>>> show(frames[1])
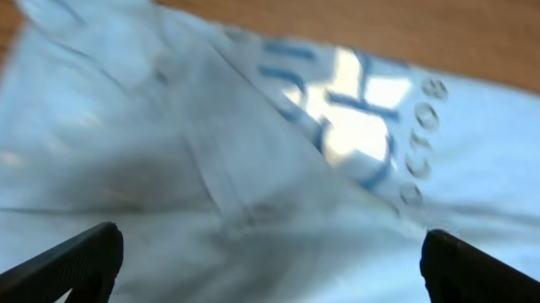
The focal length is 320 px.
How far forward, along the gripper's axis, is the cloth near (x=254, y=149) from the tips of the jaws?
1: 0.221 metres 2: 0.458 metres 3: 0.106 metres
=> 3: 0.106 metres
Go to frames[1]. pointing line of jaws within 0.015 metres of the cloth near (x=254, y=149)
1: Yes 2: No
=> 2: No
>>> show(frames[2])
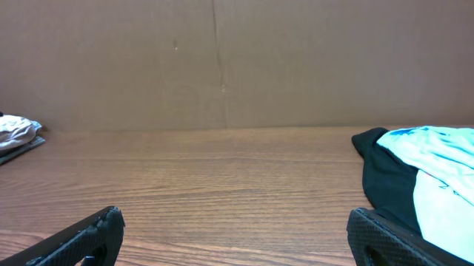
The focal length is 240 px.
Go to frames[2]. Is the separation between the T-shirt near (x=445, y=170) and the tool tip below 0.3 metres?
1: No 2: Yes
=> 1: No
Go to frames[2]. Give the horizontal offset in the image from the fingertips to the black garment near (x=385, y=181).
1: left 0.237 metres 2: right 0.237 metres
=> 2: right 0.237 metres
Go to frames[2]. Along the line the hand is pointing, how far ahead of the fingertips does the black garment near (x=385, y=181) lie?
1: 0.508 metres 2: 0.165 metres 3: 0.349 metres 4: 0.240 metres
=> 4: 0.240 metres
